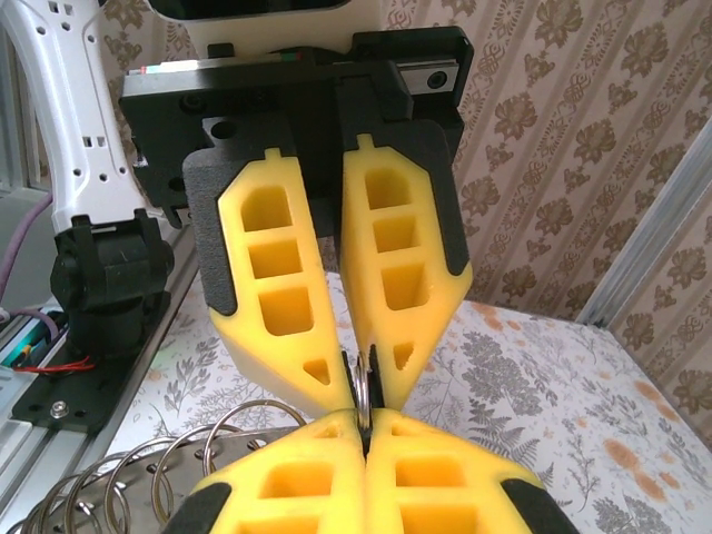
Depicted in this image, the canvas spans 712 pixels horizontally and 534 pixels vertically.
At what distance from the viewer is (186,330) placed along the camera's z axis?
1.614 feet

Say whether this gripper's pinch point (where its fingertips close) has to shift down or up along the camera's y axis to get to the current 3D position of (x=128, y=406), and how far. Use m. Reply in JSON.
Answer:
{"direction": "down", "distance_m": 0.092}

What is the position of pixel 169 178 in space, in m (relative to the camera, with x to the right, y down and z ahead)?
(-0.056, -0.026, 0.128)

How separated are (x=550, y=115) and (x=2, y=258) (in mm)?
761

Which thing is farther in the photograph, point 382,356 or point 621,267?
point 621,267

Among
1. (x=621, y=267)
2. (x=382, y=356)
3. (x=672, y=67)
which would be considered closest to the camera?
(x=382, y=356)

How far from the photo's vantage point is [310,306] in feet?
0.322

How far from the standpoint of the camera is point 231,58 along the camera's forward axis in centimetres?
11.5

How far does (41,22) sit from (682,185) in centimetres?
86.2

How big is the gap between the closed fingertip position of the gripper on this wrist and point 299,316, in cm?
3.0

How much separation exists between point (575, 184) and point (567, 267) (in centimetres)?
16.5

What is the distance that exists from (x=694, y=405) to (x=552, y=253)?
31.1 centimetres

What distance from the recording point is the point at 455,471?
0.070 metres

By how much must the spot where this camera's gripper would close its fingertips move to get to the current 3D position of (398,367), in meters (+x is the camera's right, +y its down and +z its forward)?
(0.008, -0.012, 0.006)

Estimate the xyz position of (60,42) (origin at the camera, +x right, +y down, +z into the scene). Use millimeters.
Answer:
(-236, -177, 339)

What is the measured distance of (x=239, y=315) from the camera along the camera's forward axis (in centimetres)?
9.5

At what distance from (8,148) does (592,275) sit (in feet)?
3.218

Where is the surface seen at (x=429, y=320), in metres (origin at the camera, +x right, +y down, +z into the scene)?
(0.016, 0.013, 0.101)

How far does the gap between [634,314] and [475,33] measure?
1.843 feet

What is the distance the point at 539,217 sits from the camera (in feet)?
2.444

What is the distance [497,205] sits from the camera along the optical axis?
28.77 inches

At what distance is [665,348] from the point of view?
70.5 centimetres

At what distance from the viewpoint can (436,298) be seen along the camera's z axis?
0.103m

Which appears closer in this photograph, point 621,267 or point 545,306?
point 621,267

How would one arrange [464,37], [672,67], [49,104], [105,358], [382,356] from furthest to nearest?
[672,67] > [105,358] > [49,104] > [464,37] > [382,356]

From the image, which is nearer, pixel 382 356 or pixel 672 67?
pixel 382 356

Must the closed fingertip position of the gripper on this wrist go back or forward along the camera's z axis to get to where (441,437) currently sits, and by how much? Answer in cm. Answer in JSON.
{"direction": "back", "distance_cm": 1.8}
